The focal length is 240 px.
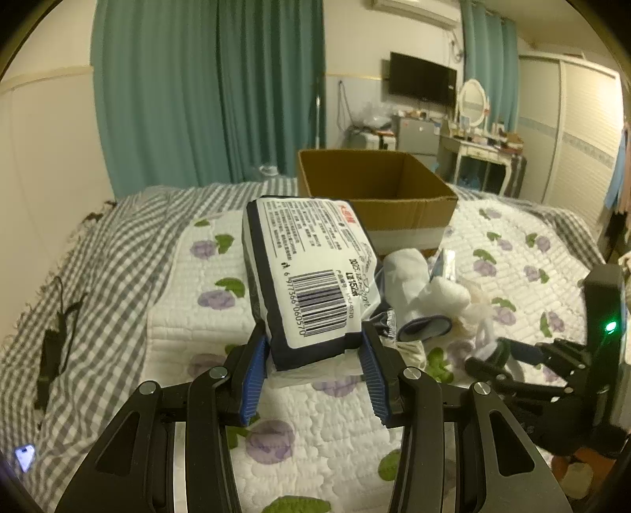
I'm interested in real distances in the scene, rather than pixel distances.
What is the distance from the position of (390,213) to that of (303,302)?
0.225 m

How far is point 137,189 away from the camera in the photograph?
0.785 meters

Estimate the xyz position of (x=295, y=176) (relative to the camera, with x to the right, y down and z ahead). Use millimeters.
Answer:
(-163, -864, 2240)

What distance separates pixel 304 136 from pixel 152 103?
4.856 ft

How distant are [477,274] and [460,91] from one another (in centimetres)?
243.7

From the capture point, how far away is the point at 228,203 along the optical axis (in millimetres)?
478

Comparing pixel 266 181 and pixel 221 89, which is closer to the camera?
pixel 266 181

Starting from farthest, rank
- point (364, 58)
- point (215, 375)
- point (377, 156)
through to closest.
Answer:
point (364, 58), point (377, 156), point (215, 375)

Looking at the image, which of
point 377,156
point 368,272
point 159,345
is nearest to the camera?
point 368,272

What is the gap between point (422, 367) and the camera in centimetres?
19.5

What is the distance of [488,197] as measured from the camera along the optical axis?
55.0cm

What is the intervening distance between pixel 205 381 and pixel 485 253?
1.485 feet

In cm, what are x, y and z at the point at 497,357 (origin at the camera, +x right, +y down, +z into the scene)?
(17.3, 8.6, 16.7)

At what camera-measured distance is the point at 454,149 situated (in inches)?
68.07

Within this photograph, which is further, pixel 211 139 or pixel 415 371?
pixel 211 139

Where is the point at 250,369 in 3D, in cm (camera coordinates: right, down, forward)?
(-2.1, 3.6, 7.7)

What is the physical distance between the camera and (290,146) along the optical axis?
80.93 inches

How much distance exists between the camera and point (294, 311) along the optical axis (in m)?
0.098

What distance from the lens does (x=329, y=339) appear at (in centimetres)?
9.5

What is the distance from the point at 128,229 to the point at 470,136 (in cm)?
250.2

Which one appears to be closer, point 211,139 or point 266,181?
point 266,181

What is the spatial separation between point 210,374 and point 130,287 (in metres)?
0.280

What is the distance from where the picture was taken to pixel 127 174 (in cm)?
69.9
